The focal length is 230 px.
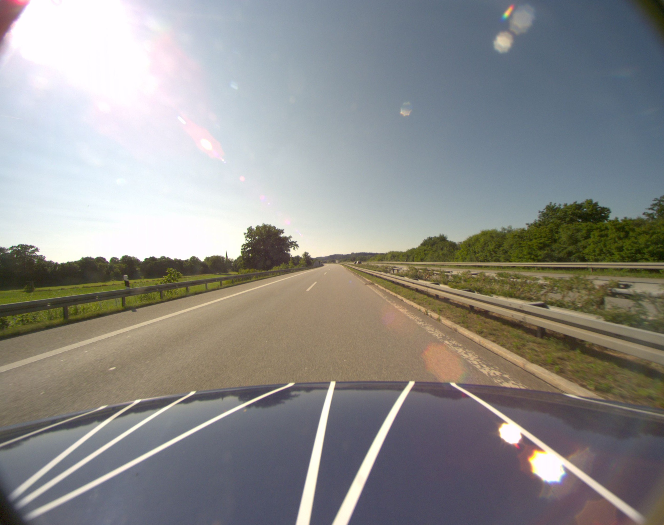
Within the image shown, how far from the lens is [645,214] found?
2703 centimetres

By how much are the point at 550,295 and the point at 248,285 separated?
17.4 meters

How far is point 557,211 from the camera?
31.7m

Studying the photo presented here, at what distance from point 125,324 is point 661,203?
46.5 metres

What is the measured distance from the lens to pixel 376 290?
42.3 ft

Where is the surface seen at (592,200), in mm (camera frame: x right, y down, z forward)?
(34653, -8612, 31114)

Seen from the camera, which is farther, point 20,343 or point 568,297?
point 20,343

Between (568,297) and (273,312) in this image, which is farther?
(273,312)

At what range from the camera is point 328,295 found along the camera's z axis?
1154 centimetres

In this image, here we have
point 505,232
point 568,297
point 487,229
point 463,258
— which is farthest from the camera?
point 463,258

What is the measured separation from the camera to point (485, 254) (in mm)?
29087

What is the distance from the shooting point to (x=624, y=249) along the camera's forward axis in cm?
1471

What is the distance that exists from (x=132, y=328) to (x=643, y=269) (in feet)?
74.2

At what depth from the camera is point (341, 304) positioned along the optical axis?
9.15m

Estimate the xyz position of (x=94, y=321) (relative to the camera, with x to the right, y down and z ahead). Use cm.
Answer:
(-759, 179, 740)

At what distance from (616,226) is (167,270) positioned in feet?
119

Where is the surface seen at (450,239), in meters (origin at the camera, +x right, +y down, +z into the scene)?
(35.83, -7.67, 70.99)

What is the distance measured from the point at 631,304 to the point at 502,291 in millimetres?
2239

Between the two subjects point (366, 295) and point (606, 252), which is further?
point (606, 252)

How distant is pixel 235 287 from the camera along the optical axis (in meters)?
17.2

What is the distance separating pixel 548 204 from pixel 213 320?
151 feet

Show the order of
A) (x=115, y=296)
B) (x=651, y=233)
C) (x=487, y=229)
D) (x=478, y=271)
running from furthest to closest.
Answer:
(x=487, y=229)
(x=478, y=271)
(x=651, y=233)
(x=115, y=296)

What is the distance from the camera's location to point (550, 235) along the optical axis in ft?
67.6
